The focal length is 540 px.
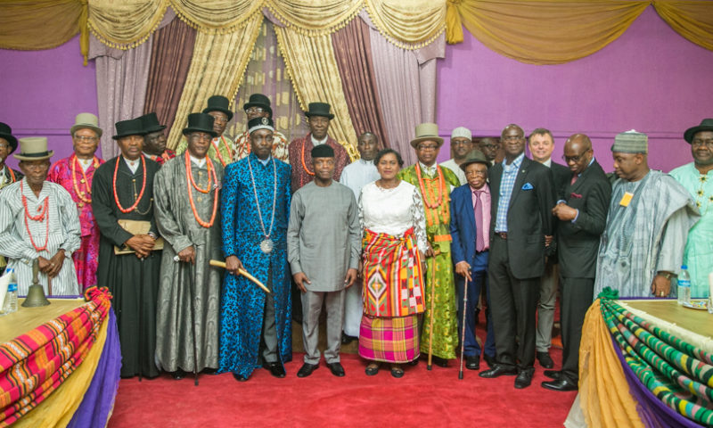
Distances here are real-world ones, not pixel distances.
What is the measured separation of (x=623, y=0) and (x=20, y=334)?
7.29 metres

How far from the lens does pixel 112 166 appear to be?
13.4 ft

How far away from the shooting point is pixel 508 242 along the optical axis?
3926mm

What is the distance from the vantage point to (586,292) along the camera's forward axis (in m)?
3.75

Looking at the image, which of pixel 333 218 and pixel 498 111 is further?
pixel 498 111

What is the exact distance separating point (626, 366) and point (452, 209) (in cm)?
214

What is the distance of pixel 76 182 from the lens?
4320 millimetres

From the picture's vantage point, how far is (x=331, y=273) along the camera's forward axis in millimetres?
4043

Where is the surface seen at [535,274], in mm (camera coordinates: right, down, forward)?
(1298, 437, 3910)

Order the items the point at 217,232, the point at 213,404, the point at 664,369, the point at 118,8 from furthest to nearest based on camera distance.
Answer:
the point at 118,8 > the point at 217,232 > the point at 213,404 > the point at 664,369

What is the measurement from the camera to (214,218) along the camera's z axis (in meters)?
4.10

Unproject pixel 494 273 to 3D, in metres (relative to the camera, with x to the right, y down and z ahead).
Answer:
(1.05, 0.45, 4.09)

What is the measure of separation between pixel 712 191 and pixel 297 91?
438 centimetres

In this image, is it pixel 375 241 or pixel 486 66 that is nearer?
pixel 375 241

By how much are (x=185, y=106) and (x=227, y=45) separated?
2.83 ft

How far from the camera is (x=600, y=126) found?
6.85 m

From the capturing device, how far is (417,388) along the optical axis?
3805 mm

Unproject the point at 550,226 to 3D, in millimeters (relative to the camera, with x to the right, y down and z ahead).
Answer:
(1420, 88, 3943)

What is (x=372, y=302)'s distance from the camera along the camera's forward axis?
13.5 ft

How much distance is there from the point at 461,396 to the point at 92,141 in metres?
3.54

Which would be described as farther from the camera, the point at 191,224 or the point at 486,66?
the point at 486,66

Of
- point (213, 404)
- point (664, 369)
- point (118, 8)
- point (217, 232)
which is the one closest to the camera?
point (664, 369)

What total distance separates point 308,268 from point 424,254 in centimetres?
91
